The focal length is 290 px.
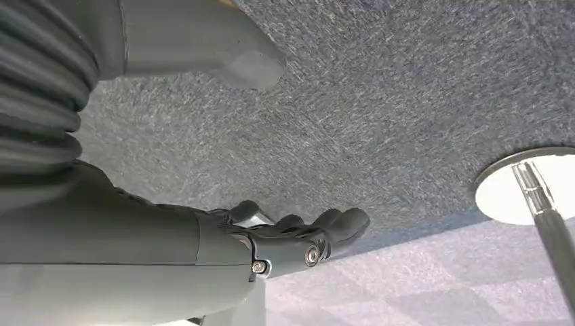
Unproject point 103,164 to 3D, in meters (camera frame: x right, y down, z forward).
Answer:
(-0.733, -0.004, 1.155)

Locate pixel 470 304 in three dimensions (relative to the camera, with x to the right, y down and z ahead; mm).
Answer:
(817, 624, 1300)

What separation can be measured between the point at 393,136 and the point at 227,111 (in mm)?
462

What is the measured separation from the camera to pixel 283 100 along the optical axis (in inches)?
30.28

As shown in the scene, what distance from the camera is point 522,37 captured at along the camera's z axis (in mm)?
560

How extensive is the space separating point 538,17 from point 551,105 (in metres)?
0.21

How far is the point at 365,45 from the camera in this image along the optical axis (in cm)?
62.8

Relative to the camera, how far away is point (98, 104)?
0.92 meters

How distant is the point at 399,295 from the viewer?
54.45 inches

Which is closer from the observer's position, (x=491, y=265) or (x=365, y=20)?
(x=365, y=20)

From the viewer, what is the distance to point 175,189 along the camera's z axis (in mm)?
1175

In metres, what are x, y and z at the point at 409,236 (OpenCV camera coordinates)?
(0.442, 0.260, 1.062)

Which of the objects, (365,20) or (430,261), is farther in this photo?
(430,261)

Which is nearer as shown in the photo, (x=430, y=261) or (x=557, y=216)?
(x=557, y=216)

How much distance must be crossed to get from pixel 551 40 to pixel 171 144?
1006 millimetres

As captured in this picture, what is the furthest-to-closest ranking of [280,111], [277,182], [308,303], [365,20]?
[308,303], [277,182], [280,111], [365,20]

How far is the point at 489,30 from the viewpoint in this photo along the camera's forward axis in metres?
0.56

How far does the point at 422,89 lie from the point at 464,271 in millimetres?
841

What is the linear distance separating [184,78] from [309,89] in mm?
339

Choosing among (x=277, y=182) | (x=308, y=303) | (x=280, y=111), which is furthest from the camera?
(x=308, y=303)

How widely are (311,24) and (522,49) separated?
1.384ft

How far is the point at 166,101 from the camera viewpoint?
33.58 inches

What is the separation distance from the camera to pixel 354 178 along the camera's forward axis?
36.18 inches
